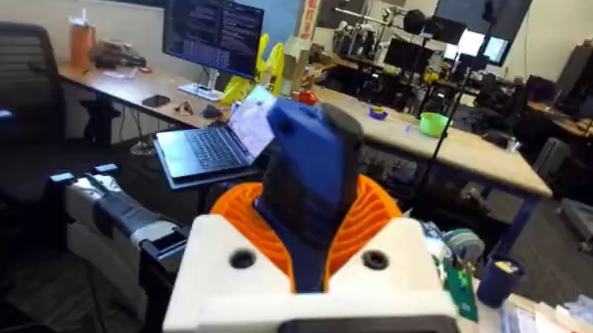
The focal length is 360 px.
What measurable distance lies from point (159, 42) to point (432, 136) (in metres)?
2.12

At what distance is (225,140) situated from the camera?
3.984 ft

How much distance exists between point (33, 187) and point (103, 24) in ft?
4.22

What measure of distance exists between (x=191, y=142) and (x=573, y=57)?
266.00 inches

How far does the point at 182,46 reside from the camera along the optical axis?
6.653 ft

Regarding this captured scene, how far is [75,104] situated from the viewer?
6.490 ft

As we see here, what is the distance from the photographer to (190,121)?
1629 millimetres

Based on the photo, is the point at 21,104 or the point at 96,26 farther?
the point at 96,26

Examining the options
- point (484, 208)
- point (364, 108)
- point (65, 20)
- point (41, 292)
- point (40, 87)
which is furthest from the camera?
point (364, 108)

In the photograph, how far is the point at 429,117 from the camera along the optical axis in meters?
2.44

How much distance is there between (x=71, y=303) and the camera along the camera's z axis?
1550 mm

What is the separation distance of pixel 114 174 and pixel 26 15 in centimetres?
182.8

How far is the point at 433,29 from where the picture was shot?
5.68 meters

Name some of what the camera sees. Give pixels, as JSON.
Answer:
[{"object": "screwdriver", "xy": [308, 174]}]

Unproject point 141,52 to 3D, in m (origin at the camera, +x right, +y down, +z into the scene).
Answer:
(-1.129, -0.835, 2.589)

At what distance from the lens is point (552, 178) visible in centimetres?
403.9

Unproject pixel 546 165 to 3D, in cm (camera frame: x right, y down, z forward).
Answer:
(283.3, -1.2, 404.4)

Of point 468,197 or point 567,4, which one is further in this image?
point 567,4
